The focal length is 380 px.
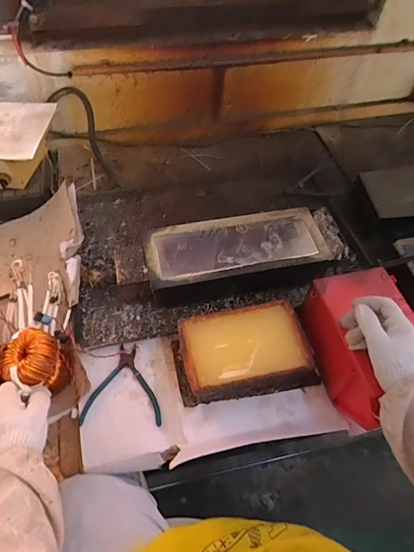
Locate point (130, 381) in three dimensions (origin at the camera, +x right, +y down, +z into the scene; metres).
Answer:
(-0.128, 0.177, 0.630)

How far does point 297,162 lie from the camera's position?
1042 millimetres

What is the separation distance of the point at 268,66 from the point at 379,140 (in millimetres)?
373

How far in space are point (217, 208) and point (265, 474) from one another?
2.849 feet

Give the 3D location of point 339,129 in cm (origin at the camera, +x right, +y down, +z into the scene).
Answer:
(39.4, -43.6, 111.9)

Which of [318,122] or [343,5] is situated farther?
[318,122]

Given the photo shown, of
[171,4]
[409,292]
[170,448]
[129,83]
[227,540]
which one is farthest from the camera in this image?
[129,83]

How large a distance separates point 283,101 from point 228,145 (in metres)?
0.221

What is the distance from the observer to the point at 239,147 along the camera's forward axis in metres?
1.051

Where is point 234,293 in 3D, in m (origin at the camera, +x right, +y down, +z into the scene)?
(0.053, 0.034, 0.728)

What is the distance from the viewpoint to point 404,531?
3.711ft

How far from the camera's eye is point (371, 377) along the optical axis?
1.686 feet

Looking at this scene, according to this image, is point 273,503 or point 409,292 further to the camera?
point 273,503

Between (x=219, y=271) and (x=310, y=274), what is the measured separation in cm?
18.2

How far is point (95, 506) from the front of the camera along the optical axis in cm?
51.7

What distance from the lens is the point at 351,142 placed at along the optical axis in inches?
44.19

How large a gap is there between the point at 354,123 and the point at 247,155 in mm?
345

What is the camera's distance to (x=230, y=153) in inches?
40.71

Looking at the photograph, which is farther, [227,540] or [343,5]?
[343,5]

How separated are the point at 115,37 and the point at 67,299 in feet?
1.985

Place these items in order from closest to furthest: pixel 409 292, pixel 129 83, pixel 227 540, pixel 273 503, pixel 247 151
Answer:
pixel 227 540, pixel 409 292, pixel 129 83, pixel 247 151, pixel 273 503

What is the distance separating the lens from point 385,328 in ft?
1.656

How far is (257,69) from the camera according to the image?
1012 mm
